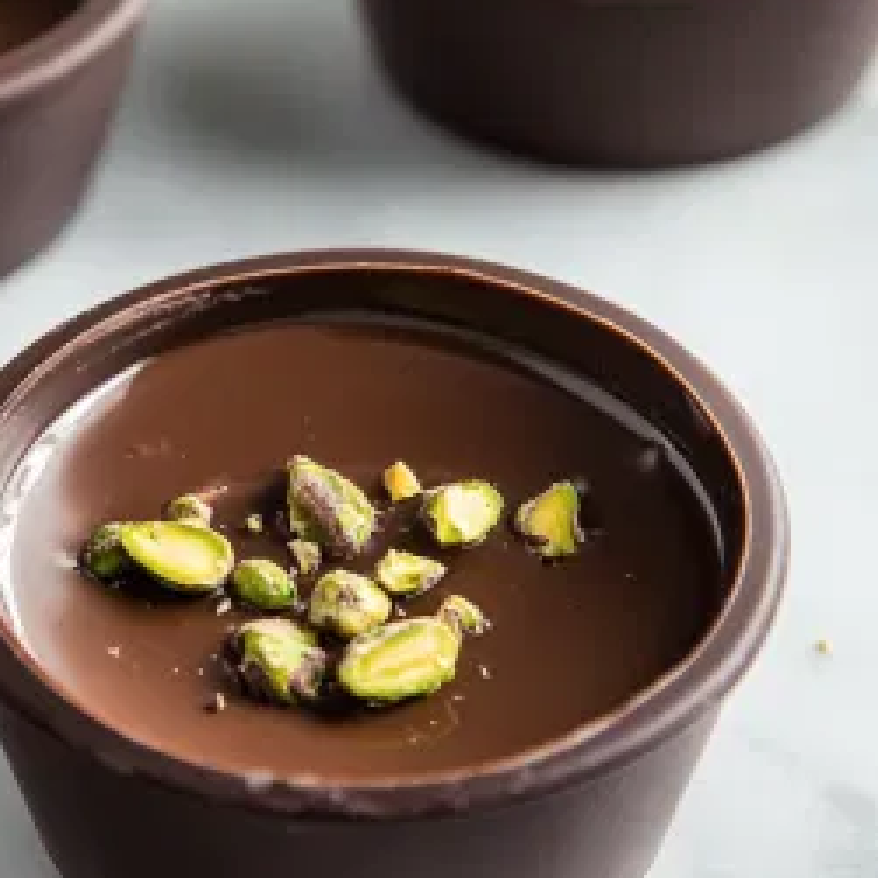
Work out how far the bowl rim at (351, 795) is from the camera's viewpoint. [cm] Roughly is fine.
43 centimeters
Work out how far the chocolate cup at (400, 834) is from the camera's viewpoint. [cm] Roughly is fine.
43 centimeters
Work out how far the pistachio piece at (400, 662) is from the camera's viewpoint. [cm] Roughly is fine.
45 centimeters
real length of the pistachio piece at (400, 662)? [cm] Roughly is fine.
1 centimeter
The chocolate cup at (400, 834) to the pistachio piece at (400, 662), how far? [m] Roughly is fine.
0.02 meters
